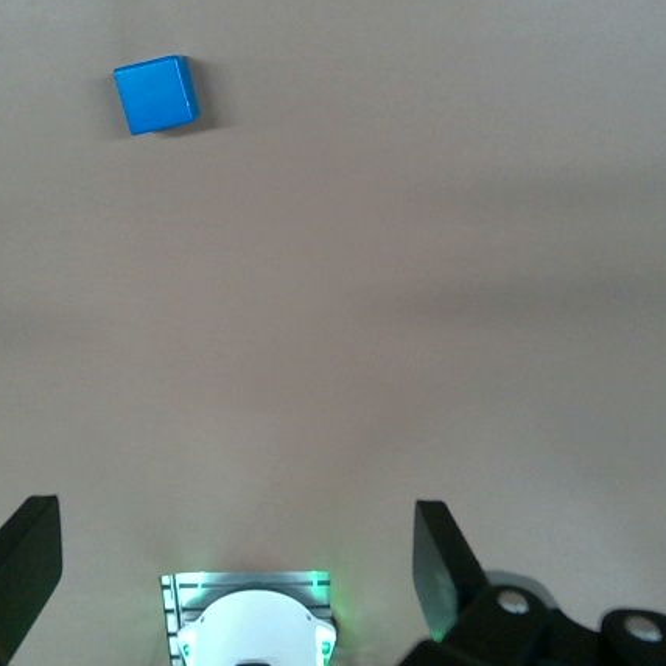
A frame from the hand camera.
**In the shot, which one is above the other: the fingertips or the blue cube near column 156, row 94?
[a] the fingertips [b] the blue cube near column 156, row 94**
b

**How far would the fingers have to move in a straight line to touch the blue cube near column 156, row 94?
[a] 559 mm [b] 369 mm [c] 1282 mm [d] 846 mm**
b

